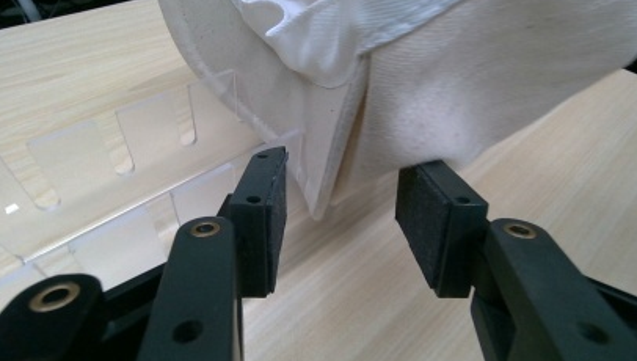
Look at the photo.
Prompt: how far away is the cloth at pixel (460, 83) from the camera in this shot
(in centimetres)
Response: 9.2 cm

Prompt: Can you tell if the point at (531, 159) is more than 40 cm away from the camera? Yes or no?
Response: no

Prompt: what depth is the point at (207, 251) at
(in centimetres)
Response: 6.7 cm

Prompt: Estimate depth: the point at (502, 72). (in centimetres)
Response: 9.6 cm

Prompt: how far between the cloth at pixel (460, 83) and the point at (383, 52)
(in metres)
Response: 0.030 m

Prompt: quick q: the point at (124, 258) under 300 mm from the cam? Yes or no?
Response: yes

